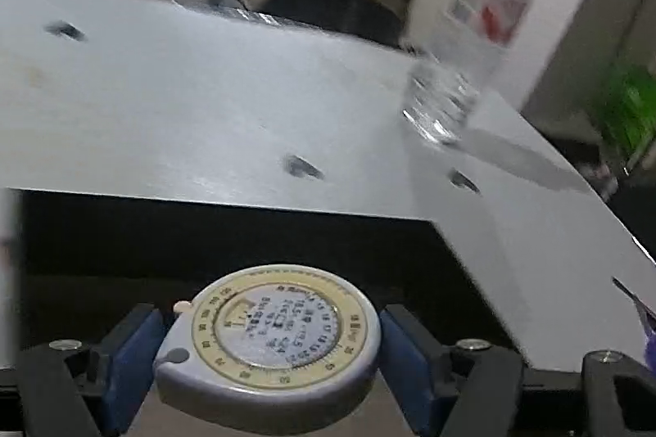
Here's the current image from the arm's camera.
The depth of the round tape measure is 12 cm.
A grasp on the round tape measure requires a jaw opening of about 4 cm.
